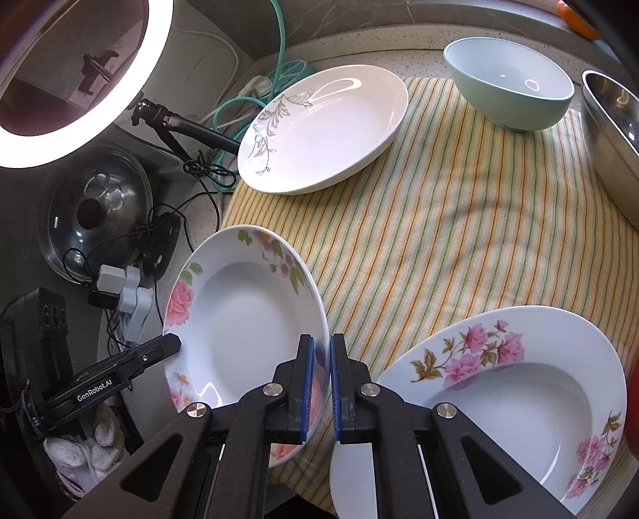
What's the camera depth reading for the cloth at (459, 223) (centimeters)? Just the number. 14.3
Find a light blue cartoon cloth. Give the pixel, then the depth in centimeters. not found
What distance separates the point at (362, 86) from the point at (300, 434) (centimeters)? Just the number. 28.4
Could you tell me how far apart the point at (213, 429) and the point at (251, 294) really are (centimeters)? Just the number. 13.2
